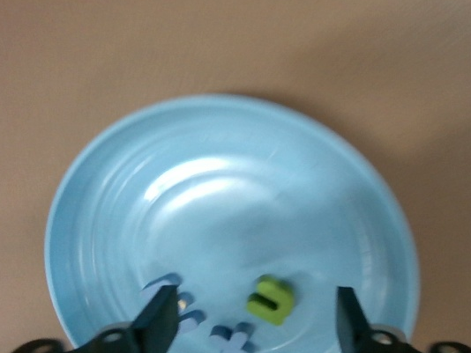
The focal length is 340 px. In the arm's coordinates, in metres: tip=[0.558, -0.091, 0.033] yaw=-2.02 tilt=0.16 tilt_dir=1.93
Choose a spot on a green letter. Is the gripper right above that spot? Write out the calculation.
Green letter: pixel (272, 299)
Where the gripper would land: (265, 282)
Gap right in the image ≈ 0.003 m
Gap up in the image ≈ -0.012 m
Image right, in the arm's axes = (cos(yaw), sin(yaw)) = (cos(-2.02), sin(-2.02)) = (-0.434, -0.901)
Image up, in the arm's axes = (-sin(yaw), cos(yaw)) = (0.901, -0.434)
Move = gap right × image right + gap up × image up = 0.003 × (-0.434, -0.901) + (-0.012) × (0.901, -0.434) = (-0.012, 0.003) m
Target = tip + move = (0.558, -0.091) + (-0.012, 0.003) = (0.546, -0.088) m
Distance to move = √((-0.012)² + 0.003²) = 0.012 m
Lined up (within 0.02 m)? 0.012 < 0.02, so yes
